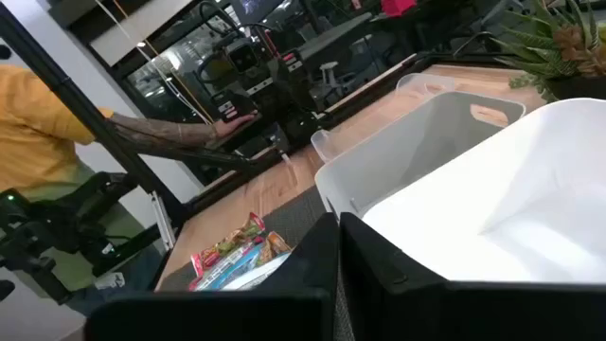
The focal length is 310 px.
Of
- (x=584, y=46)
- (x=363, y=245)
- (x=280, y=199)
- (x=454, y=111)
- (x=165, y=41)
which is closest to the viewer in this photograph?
(x=363, y=245)

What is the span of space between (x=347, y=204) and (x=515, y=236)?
185 mm

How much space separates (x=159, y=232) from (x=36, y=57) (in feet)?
1.423

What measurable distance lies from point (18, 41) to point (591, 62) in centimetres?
85.7

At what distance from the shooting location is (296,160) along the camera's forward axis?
2.307 ft

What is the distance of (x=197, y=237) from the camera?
651 millimetres

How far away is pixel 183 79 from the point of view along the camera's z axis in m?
2.839

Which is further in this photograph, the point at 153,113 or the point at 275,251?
the point at 153,113

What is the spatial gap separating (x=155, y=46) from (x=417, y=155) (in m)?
2.923

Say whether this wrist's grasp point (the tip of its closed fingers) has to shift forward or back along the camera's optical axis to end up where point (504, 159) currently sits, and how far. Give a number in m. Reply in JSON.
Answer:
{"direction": "forward", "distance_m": 0.147}

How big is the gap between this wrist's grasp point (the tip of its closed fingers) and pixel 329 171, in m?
0.274

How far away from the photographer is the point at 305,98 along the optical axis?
2.338ft

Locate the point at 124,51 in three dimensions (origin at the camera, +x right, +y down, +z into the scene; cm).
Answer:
(-148.5, -99.3, 254.2)

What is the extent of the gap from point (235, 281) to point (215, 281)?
0.160ft

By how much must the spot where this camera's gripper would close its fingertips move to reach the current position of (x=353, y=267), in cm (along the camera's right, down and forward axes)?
(0.2, 0.6, -2.9)

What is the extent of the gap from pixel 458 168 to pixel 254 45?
17.49 inches

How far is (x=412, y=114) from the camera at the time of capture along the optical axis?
0.376 meters

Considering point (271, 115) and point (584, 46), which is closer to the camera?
point (584, 46)

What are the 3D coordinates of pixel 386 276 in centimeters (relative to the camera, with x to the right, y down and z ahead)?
(1.7, 2.1, 6.3)

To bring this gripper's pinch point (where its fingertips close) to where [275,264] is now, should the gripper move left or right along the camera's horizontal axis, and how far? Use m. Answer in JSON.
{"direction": "left", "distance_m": 0.045}

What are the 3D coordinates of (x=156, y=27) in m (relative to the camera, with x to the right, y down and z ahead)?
(-1.216, -1.186, 2.538)

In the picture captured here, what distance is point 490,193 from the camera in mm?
266

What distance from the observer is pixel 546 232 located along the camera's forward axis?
24.7cm

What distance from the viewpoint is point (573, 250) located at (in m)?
0.225

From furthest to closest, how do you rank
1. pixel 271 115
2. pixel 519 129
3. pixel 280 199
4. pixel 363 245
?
pixel 271 115 → pixel 280 199 → pixel 519 129 → pixel 363 245

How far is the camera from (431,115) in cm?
38.0

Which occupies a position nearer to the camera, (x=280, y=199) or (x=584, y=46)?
(x=584, y=46)
